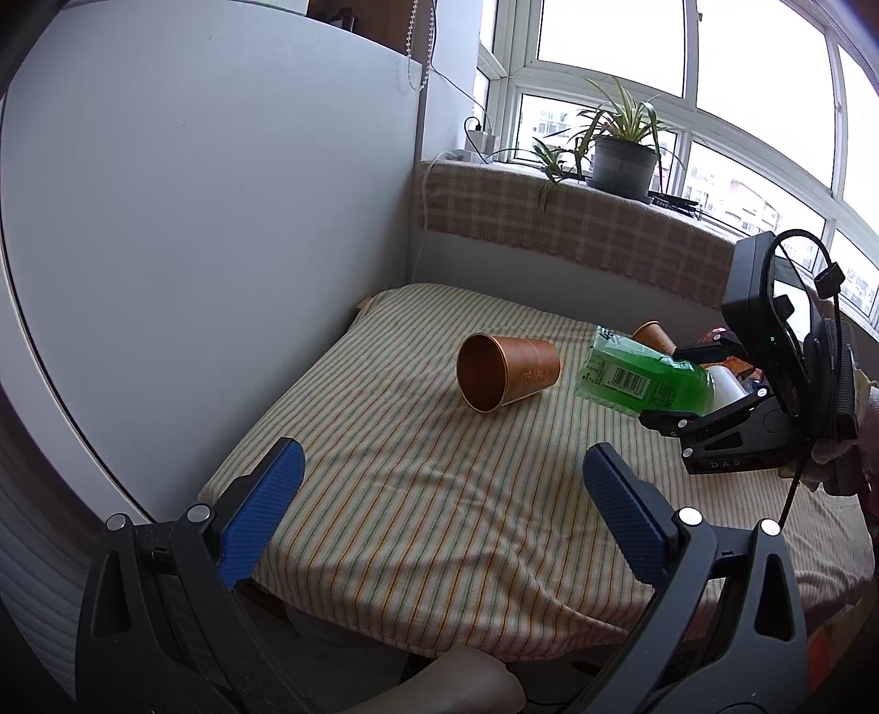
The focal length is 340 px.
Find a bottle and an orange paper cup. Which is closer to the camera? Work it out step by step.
Bottle: at (643, 382), depth: about 22.1 cm
Orange paper cup: at (508, 371), depth: about 27.0 cm
Comparison: 22.1 < 27.0
Answer: bottle
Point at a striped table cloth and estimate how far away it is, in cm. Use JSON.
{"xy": [440, 495], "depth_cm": 22.9}
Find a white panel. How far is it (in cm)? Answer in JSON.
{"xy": [193, 220], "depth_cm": 21.5}
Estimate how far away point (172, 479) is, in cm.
24.1
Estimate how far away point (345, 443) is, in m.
0.257
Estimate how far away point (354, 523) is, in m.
0.202
